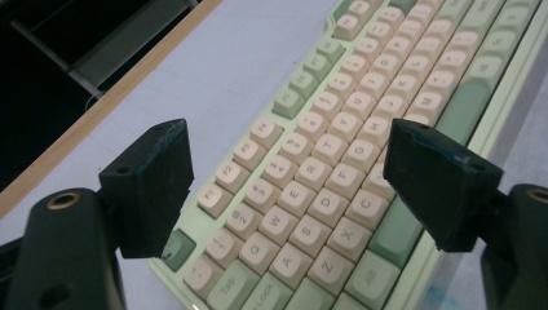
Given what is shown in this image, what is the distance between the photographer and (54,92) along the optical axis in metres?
1.344

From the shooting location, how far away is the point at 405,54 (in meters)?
0.194

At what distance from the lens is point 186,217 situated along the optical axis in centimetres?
18.3

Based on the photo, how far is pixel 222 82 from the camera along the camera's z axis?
304mm

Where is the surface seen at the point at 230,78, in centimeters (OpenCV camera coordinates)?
(-4.6, -8.3, 30.2)

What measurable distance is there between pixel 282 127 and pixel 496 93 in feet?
0.428

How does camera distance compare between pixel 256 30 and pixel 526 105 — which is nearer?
pixel 526 105

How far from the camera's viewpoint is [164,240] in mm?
83

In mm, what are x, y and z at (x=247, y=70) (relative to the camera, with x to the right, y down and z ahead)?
(-27, -90, 300)

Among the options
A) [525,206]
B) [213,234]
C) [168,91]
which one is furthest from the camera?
[168,91]

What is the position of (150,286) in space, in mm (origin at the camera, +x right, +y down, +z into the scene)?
(-87, 94, 198)

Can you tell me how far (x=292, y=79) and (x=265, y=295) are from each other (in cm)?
14.3

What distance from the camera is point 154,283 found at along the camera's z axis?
19.9 cm

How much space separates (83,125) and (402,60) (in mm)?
404

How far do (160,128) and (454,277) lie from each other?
155mm

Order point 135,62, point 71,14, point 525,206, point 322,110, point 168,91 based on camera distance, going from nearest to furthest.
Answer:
point 525,206 → point 322,110 → point 168,91 → point 71,14 → point 135,62

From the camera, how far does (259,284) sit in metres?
0.143

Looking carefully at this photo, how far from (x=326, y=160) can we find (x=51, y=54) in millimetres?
1556

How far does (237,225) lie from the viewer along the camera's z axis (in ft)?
0.528

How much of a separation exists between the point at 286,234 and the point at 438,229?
8.7cm

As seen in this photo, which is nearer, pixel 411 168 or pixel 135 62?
pixel 411 168

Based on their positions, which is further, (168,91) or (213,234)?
(168,91)

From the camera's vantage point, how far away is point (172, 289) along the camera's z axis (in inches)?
6.36
